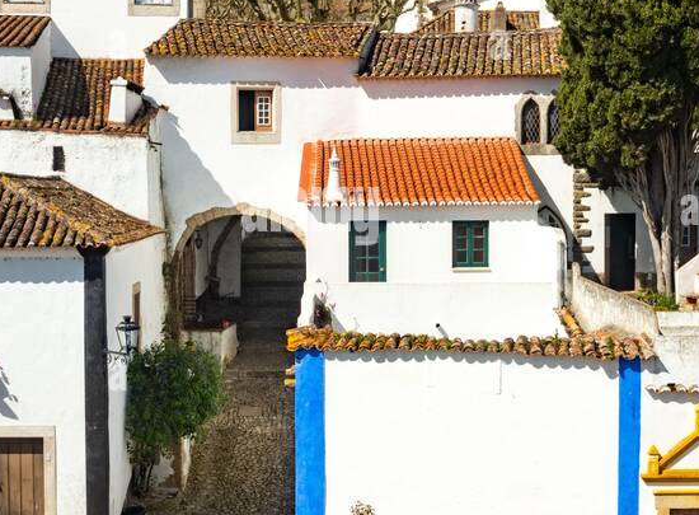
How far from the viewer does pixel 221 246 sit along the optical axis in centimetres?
2995

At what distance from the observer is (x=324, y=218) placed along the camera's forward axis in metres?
19.0

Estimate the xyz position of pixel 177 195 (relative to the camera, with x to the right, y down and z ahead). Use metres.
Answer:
(-3.85, -1.38, 21.65)

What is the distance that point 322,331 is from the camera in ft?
39.8

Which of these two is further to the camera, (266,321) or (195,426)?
(266,321)

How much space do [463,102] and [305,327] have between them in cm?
983

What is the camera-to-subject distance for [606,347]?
38.9 feet

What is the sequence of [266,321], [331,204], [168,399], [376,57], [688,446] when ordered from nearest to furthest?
[688,446]
[168,399]
[331,204]
[376,57]
[266,321]

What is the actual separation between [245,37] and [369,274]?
6675mm

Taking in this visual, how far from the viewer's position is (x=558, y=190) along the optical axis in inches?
892

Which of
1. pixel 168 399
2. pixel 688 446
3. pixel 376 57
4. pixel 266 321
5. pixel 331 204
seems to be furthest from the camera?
pixel 266 321

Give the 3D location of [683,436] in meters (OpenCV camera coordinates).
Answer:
(3.97, 2.14, 11.80)

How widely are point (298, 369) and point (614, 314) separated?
6.23 m

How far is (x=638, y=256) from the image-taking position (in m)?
23.5

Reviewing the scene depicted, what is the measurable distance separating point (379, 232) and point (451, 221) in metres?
1.44

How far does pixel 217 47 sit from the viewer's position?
2163 centimetres

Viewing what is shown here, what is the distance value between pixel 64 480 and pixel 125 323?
2485 millimetres

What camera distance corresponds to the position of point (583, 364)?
1194cm

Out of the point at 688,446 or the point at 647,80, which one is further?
the point at 647,80

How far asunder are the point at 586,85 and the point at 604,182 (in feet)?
7.58

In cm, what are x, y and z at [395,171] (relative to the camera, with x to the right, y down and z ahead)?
(94, -178, 2030)

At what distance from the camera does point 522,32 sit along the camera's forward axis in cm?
2378

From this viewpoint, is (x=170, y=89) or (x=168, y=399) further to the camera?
(x=170, y=89)
